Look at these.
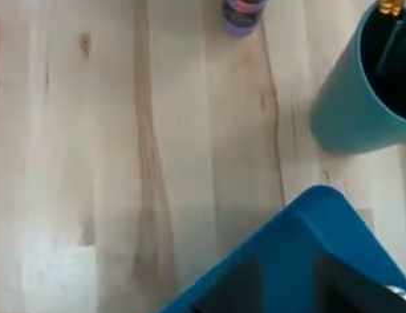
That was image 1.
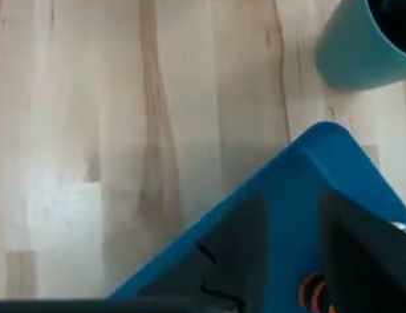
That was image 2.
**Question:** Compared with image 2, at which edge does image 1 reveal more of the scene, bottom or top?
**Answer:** top

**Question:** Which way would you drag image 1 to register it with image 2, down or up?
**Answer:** up

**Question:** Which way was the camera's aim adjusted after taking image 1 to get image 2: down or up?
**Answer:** down

